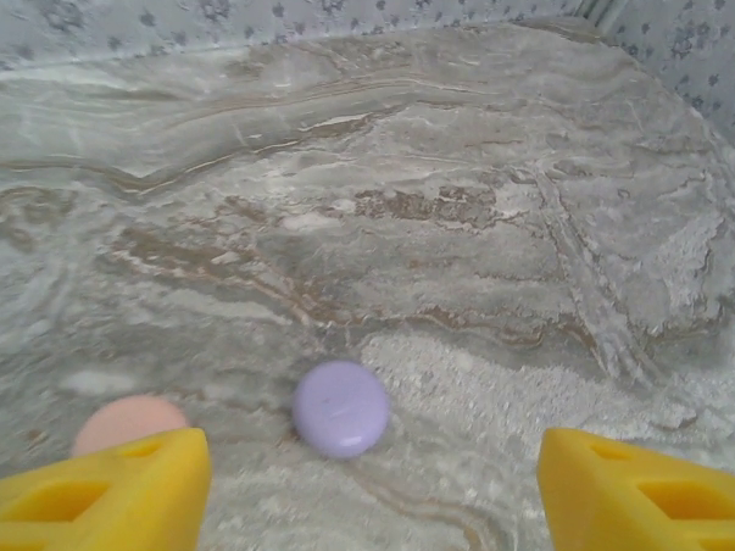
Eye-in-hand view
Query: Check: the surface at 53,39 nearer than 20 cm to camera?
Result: no
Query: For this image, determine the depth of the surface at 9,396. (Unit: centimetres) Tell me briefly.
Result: The range from the camera to the surface at 9,396 is 22.1 cm.
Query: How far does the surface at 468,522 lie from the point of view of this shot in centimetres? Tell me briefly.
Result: Relative to the camera, the surface at 468,522 sits at a depth of 24.0 cm.
